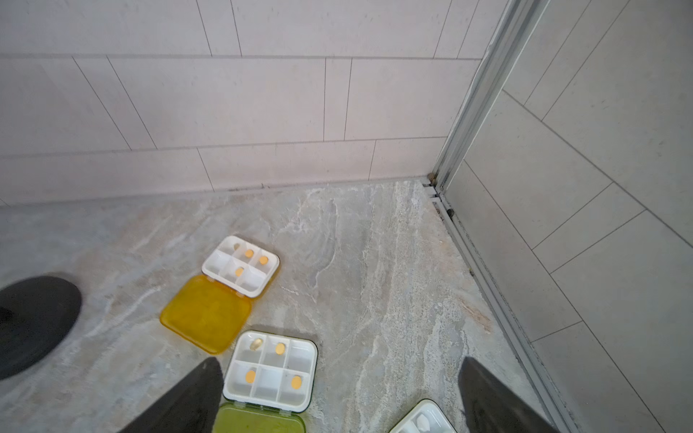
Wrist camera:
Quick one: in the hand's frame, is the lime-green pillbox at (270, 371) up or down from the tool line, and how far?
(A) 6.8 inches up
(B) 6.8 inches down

(B) 6.8 inches down

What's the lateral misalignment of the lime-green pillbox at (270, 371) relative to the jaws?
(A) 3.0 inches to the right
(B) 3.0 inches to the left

(B) 3.0 inches to the left

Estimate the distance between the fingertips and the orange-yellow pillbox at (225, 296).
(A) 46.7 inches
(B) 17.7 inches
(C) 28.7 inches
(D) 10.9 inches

(D) 10.9 inches

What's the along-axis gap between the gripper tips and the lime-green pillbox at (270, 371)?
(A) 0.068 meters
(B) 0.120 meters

(B) 0.120 meters

